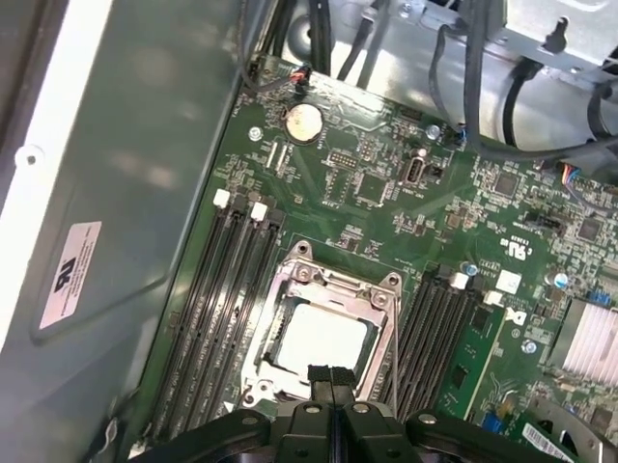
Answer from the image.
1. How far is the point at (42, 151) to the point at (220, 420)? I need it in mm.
About 79 mm.
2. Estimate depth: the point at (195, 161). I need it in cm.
19.0 cm, roughly.
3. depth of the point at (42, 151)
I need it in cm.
Close to 6.8 cm.
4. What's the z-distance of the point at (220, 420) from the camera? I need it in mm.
Close to 105 mm.
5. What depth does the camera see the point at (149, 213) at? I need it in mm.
That's 152 mm.
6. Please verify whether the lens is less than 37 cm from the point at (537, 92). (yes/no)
yes
